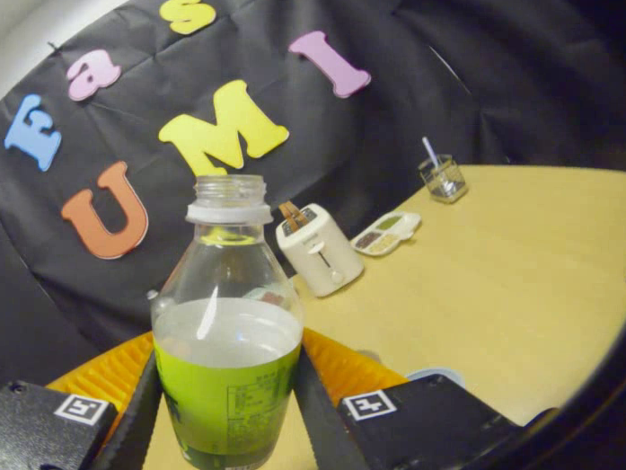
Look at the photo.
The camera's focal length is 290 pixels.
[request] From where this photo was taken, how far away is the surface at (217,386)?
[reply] roughly 89 mm
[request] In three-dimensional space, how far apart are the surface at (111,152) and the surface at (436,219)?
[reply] roughly 980 mm
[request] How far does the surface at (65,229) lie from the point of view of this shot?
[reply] roughly 717 mm
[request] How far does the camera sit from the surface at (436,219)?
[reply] roughly 664 mm
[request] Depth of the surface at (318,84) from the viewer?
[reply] roughly 810 mm
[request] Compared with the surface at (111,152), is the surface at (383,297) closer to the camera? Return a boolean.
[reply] true
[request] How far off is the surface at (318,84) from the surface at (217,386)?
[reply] roughly 943 mm
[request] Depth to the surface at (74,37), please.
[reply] roughly 587 mm
